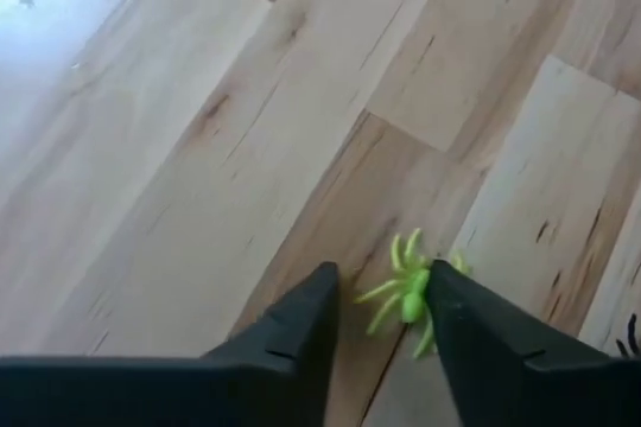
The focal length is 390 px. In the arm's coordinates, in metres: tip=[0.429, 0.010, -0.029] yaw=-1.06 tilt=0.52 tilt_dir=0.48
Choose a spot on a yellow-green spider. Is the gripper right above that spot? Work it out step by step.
Yellow-green spider: pixel (405, 291)
Where the gripper would land: (389, 283)
Gap right in the picture ~ 0.001 m
Gap up in the picture ~ -0.002 m
Picture right, in the arm's axes = (cos(yaw), sin(yaw)) = (cos(-1.06), sin(-1.06)) = (0.489, -0.872)
Picture up, in the arm's axes = (-sin(yaw), cos(yaw)) = (0.872, 0.489)
Move = gap right * picture right + gap up * picture up = 0.001 * (0.489, -0.872) + (-0.002) * (0.872, 0.489) = (-0.001, -0.002) m
Goal = tip + move = (0.429, 0.010) + (-0.001, -0.002) = (0.428, 0.008) m
Distance to move = sqrt((-0.001)**2 + (-0.002)**2) = 0.002 m
Lined up (within 0.02 m)? 0.002 < 0.02, so yes
